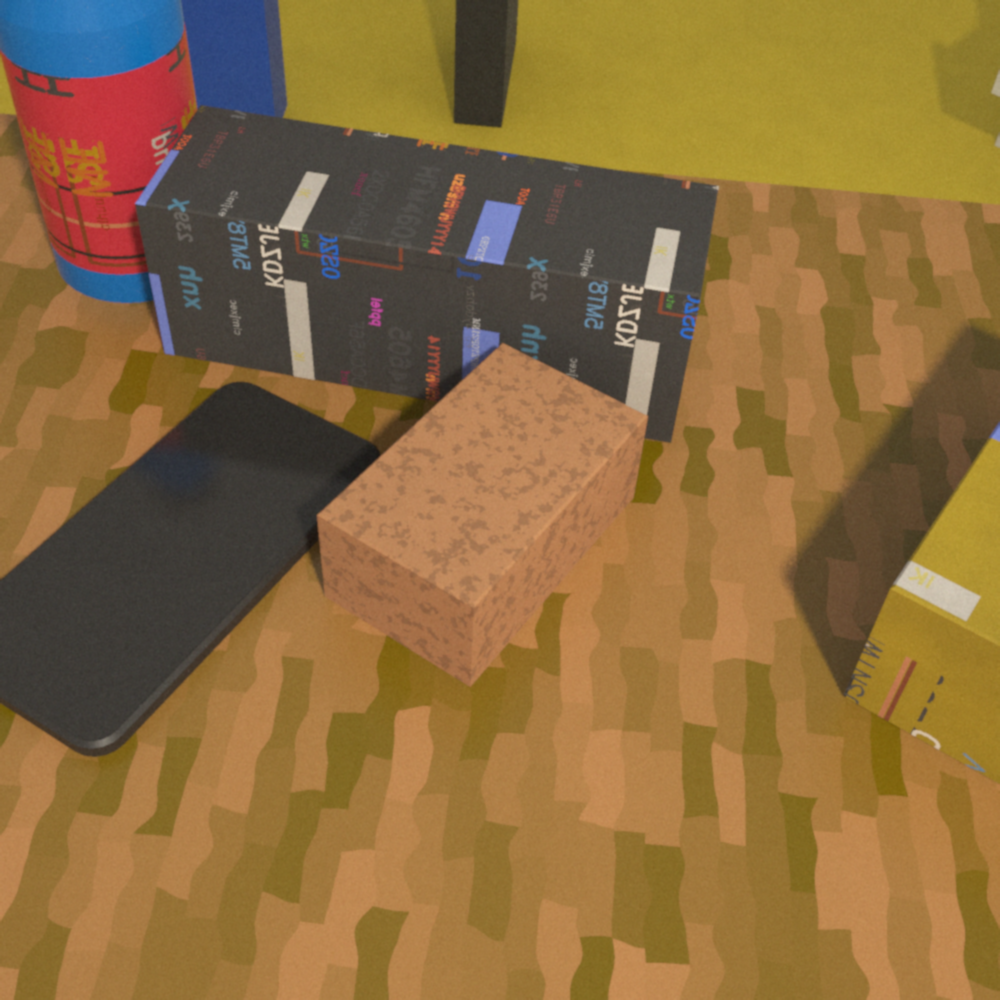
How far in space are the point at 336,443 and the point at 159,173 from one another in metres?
0.117

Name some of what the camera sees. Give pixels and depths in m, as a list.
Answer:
- box (421, 260): 0.458 m

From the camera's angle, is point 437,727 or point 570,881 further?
point 437,727

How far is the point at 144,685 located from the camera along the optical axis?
1.342 ft

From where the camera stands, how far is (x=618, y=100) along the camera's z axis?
2187mm

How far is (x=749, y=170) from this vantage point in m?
2.069

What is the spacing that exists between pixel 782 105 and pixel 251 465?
1.928 m

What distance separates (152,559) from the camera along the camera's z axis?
0.442 meters

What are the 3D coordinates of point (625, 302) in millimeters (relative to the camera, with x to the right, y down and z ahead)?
(43, -68, 454)

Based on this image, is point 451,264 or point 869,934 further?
point 451,264

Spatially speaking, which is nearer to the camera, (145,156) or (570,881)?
(570,881)

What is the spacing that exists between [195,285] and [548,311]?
0.134 m

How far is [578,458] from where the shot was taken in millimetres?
432

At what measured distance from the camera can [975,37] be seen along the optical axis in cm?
237.6

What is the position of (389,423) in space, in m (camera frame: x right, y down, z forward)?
(-0.042, -0.029, 0.501)

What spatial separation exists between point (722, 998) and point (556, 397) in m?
0.199

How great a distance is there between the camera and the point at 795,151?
2109mm

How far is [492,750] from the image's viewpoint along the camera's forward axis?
40.8cm
